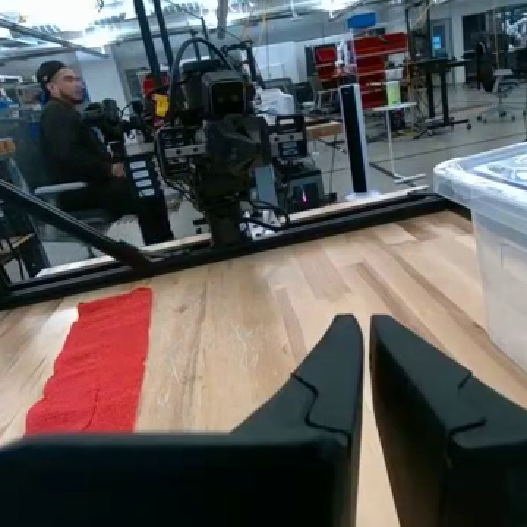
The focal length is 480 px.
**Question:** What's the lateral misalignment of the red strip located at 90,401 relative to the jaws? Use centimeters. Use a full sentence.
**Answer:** With respect to the gripper tips, the lateral displacement of the red strip located at 90,401 is 22.4 cm left.

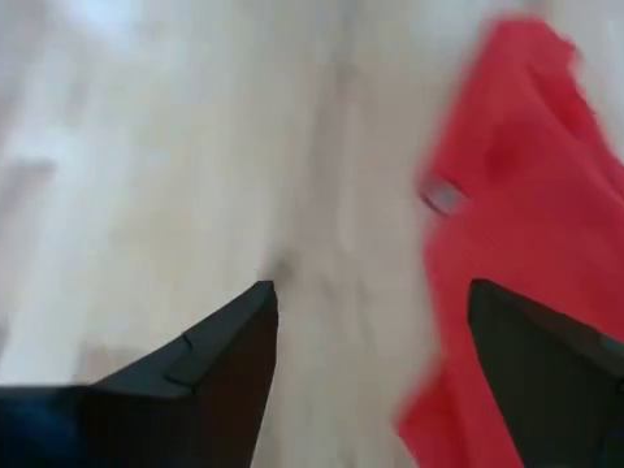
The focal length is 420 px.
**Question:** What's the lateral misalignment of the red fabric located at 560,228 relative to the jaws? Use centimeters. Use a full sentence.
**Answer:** With respect to the gripper tips, the lateral displacement of the red fabric located at 560,228 is 9.0 cm right.

